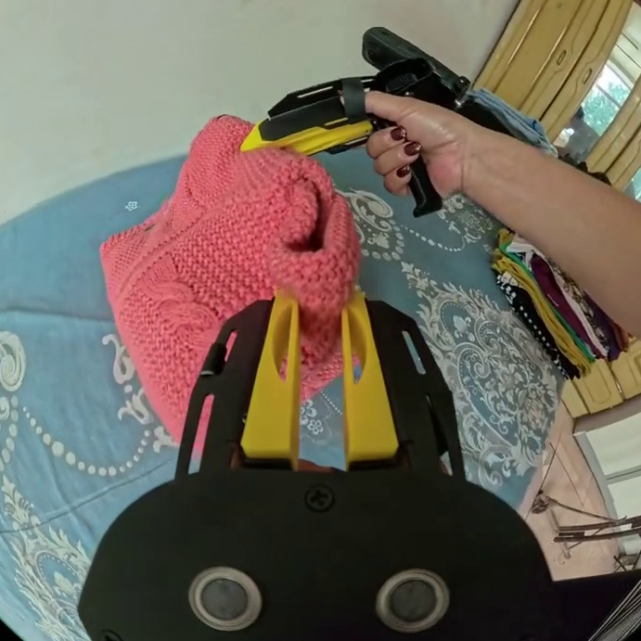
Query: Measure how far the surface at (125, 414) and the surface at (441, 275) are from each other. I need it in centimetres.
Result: 66.0 centimetres
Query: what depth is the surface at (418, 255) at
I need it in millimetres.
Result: 582 millimetres
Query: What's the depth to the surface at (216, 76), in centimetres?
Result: 42.2 centimetres
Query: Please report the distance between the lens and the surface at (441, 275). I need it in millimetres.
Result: 568 millimetres
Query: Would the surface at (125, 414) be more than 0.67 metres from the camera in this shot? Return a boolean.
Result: false
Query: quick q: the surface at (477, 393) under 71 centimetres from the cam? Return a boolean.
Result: true
